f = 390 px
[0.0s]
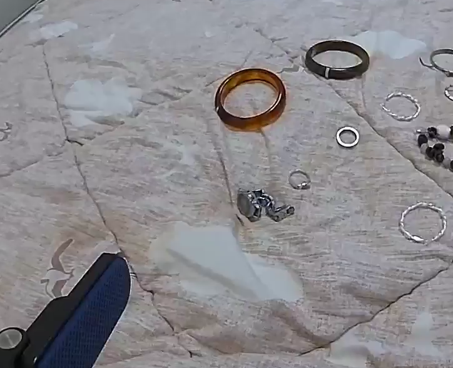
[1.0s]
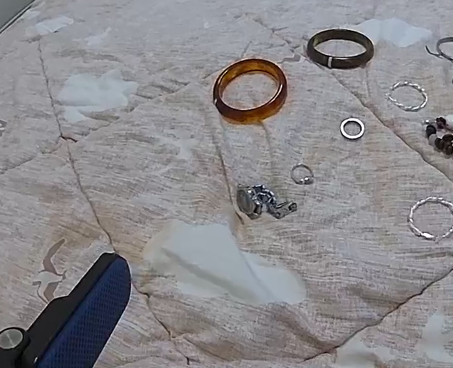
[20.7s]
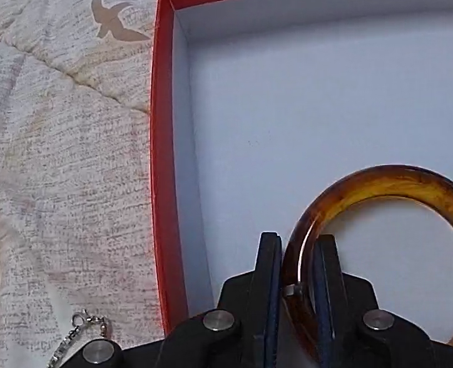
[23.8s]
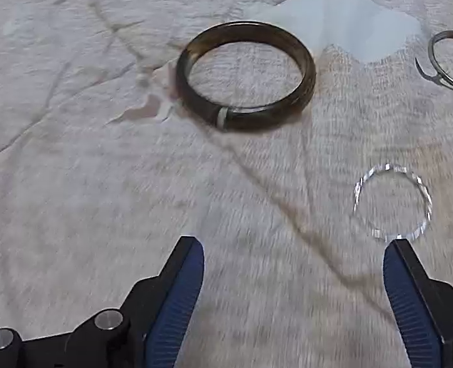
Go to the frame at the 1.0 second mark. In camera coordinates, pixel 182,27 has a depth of 0.477m.
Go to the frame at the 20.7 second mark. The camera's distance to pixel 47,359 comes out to 0.122m.
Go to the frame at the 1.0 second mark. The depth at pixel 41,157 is 0.373m.
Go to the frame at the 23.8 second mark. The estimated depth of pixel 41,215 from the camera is 0.171m.
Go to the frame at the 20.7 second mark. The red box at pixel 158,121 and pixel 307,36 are 0.084m apart.
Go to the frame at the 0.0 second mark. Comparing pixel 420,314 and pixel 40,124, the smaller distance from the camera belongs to pixel 420,314.
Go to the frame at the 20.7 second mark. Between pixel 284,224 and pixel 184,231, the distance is 0.035m.
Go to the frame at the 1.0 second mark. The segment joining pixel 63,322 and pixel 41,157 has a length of 0.339m.
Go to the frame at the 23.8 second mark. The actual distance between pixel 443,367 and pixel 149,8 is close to 0.246m.
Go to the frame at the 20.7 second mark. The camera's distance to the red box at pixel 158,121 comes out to 0.118m.
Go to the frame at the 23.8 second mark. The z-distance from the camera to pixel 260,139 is 0.182m.
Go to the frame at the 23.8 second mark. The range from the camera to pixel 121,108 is 0.192m.
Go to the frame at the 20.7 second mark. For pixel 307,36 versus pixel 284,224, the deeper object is pixel 307,36.
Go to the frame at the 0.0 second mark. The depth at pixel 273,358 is 0.221m.
